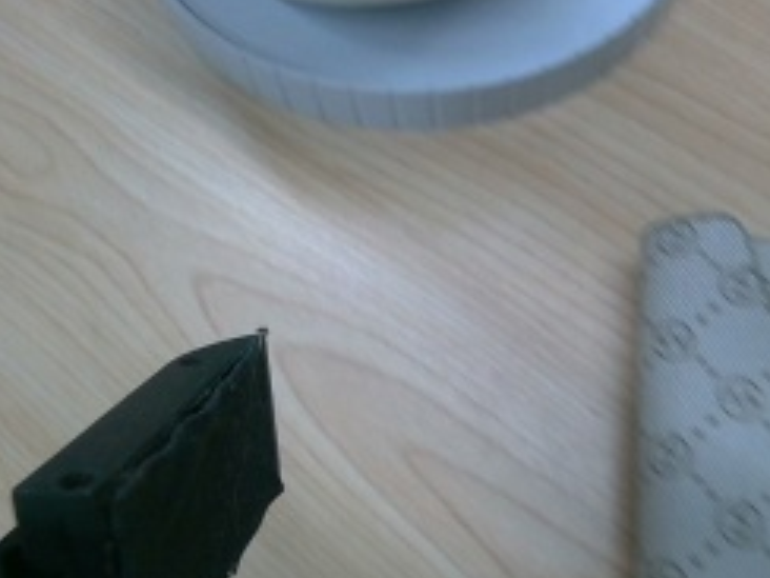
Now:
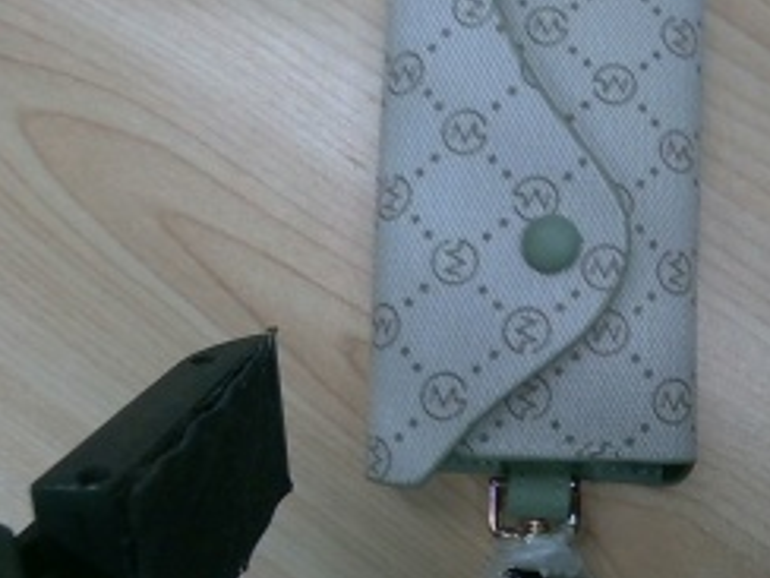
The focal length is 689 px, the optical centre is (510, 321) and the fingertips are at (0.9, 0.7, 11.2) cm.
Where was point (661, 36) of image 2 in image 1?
out of view
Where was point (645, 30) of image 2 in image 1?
out of view
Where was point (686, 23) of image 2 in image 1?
out of view
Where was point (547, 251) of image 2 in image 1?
out of view
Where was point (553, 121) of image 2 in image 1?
out of view
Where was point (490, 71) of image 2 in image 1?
[761, 345]
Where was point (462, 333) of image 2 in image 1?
out of view
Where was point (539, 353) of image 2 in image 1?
out of view
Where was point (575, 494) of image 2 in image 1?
out of view
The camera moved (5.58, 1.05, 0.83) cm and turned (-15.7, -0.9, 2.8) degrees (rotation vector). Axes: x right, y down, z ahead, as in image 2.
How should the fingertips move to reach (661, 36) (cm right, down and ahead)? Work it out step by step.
Match in image 1: out of view, so can't triangulate
Estimated depth ≈ 13.6 cm
Right of the camera = (x - centre x) · depth / focal length = (661 - 510) · 13.6 / 689 = 3.0 cm
Down from the camera = (y - centre y) · depth / focal length = (36 - 321) · 13.6 / 689 = -5.6 cm
Offset = (right, down, depth) - fingertips = (3.0, -5.6, 13.6) - (0.9, 0.7, 11.2) = (2.1, -6.3, 2.4) cm
Between the fingers? no
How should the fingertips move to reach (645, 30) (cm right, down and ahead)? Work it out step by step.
Match in image 1: out of view, so can't triangulate
Estimated depth ≈ 13.5 cm
Right of the camera = (x - centre x) · depth / focal length = (645 - 510) · 13.5 / 689 = 2.6 cm
Down from the camera = (y - centre y) · depth / focal length = (30 - 321) · 13.5 / 689 = -5.7 cm
Offset = (right, down, depth) - fingertips = (2.6, -5.7, 13.5) - (0.9, 0.7, 11.2) = (1.7, -6.4, 2.3) cm
Between the fingers? no
